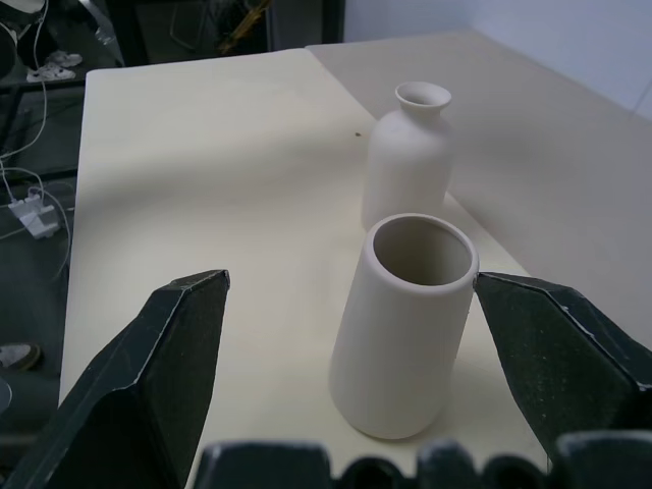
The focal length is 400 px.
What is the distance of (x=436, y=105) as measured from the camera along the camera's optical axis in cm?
31.5

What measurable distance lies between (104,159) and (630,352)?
532 mm

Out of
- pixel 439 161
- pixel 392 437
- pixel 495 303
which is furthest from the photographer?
pixel 439 161

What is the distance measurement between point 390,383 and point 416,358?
1.03 inches

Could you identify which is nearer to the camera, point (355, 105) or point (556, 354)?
point (556, 354)

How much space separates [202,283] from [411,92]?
305 millimetres

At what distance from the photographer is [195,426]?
74mm

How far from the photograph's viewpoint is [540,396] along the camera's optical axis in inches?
2.99

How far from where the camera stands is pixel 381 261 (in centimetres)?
22.1

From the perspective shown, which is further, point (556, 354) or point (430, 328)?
point (430, 328)

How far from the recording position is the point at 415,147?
0.33 meters

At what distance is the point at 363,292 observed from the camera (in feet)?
0.67

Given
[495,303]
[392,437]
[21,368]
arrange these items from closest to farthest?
[495,303] → [392,437] → [21,368]

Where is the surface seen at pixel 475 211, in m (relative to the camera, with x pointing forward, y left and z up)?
(0.435, -0.166, 0.035)

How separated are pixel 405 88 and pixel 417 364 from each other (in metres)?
0.23

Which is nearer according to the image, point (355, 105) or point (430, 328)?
point (430, 328)

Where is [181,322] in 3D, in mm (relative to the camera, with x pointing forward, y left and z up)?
(70, 24, -14)

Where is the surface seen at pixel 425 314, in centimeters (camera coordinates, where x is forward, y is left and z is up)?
(18.7, -4.8, -3.3)

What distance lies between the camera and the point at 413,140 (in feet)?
1.07

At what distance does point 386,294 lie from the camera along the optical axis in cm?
18.9

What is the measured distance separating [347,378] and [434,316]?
82 mm

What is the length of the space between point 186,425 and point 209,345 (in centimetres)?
1.8

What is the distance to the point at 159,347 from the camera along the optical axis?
63 millimetres
